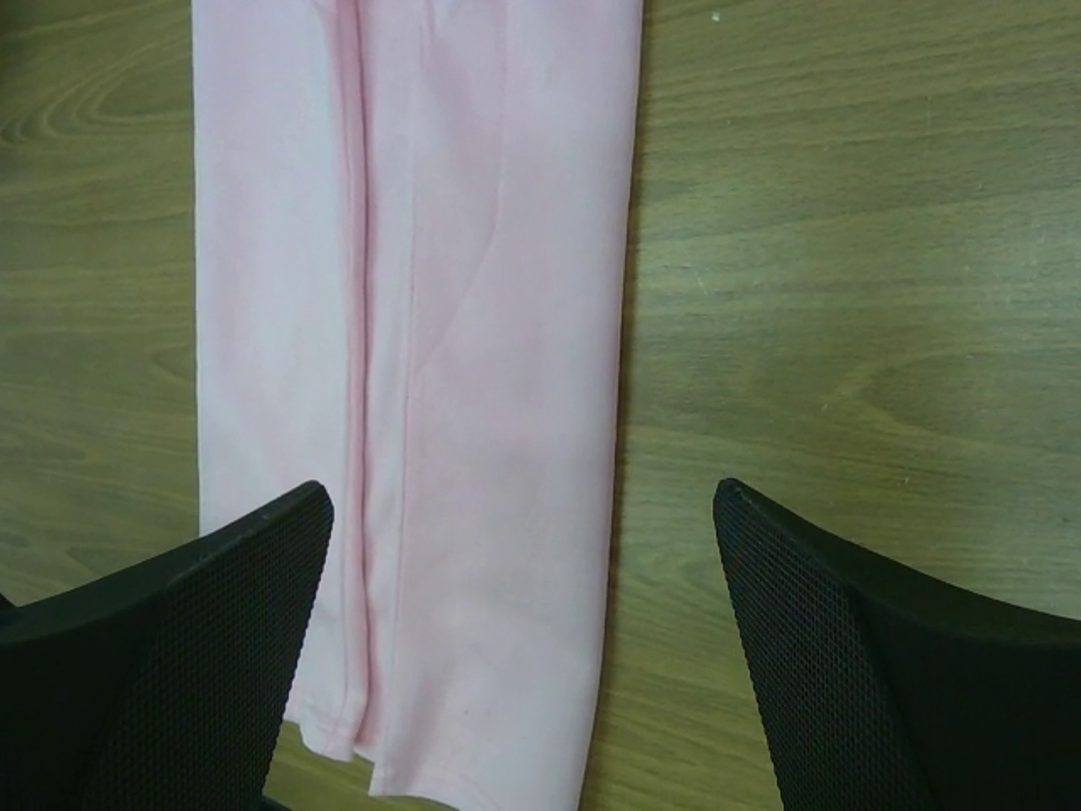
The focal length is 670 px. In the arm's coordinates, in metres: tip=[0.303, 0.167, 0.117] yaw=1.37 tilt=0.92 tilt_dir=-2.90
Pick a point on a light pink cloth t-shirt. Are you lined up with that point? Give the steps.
Light pink cloth t-shirt: pixel (414, 161)
Going straight down, the gripper lands at: (669, 445)
Error right in the image ≈ -0.109 m
Error up in the image ≈ 0.116 m
Image right, in the arm's axes = (cos(yaw), sin(yaw)) = (cos(1.37), sin(1.37)) = (0.199, 0.980)
Image up, in the arm's axes = (-sin(yaw), cos(yaw)) = (-0.980, 0.199)
Move = error right × image right + error up × image up = -0.109 × (0.199, 0.980) + 0.116 × (-0.980, 0.199) = (-0.135, -0.084) m
New position = tip + move = (0.303, 0.167) + (-0.135, -0.084) = (0.168, 0.083) m
Length of the move = √((-0.135)² + (-0.084)²) = 0.159 m
Lined up (within 0.02 m)? 0.159 ≥ 0.02, so no
